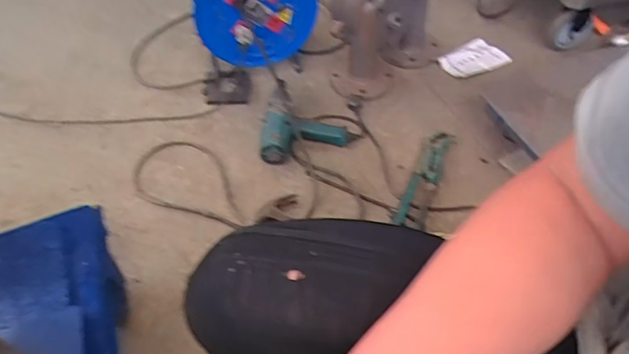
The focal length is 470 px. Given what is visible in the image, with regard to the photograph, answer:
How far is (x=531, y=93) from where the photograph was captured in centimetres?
113.1

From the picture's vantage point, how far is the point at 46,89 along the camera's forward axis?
1.30 m

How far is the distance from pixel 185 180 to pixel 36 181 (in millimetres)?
358

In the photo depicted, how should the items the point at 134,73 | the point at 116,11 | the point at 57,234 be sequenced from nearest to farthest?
the point at 57,234 < the point at 134,73 < the point at 116,11

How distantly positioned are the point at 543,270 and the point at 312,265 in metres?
0.18

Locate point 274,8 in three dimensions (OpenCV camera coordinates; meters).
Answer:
(-0.097, -0.411, 1.140)

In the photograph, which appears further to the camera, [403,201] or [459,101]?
[459,101]

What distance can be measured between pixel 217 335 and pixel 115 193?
2.377 ft

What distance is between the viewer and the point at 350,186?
104.1 centimetres

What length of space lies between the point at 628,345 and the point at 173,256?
0.78 m

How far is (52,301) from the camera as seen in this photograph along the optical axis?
635 mm

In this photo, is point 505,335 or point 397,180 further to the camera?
point 397,180

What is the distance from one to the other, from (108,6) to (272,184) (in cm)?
110.4

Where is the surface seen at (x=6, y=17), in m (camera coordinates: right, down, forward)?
(-1.118, -0.577, 1.692)

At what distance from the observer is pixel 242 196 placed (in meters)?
1.03

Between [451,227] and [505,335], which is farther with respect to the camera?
[451,227]

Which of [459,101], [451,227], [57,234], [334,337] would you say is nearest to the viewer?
[334,337]

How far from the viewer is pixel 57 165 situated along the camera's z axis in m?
1.11

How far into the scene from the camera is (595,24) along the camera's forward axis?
1.34 meters

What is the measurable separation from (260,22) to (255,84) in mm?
172

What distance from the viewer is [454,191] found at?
39.73 inches

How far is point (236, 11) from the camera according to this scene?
112.1cm

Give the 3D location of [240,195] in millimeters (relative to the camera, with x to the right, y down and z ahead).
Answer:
(-164, 41, 1034)
